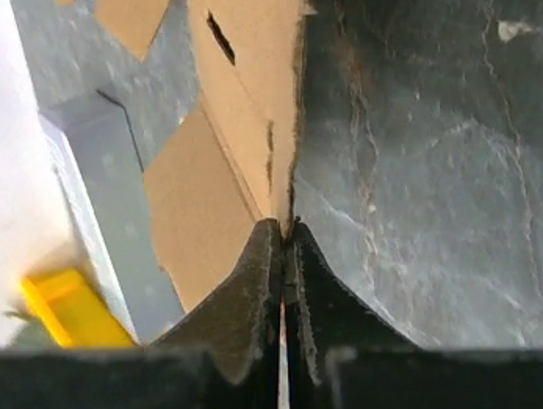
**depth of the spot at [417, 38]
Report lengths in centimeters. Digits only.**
15.4

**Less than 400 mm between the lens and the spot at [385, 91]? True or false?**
true

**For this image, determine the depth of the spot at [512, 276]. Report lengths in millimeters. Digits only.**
167

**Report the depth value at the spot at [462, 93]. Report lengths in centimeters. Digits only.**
15.1

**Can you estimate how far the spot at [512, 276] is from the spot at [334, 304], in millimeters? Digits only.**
91

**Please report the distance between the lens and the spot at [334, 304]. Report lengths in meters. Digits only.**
0.096

